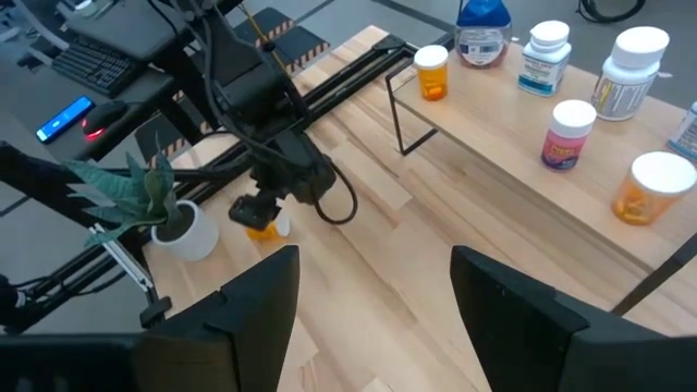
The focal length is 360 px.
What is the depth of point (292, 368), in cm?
51.3
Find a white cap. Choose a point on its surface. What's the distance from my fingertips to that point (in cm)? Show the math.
Where the fingertips would meet: pixel (379, 258), depth ≈ 10.9 cm
White cap: pixel (643, 41), depth ≈ 35.2 cm
Ahead = object depth − fingertip depth = 35.2 − 10.9 = 24.3 cm
Right of the fingertips ≈ 29.0 cm
Down from the fingertips ≈ -17.6 cm
Distance = √(ahead² + right² + down²) = √(24.3² + 29.0² + (-17.6)²) = 41.7 cm
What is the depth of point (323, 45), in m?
2.441
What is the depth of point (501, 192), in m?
0.579
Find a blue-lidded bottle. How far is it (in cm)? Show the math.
Pixel: (482, 28)
Edge pixels: (455, 33), (511, 33)
Size in pixels = 511 − 455 = 56 px
True size ≈ 7.4 cm
Depth = focal length × true size ÷ size in pixels = 360 × 7.4 ÷ 56 = 47.6 cm
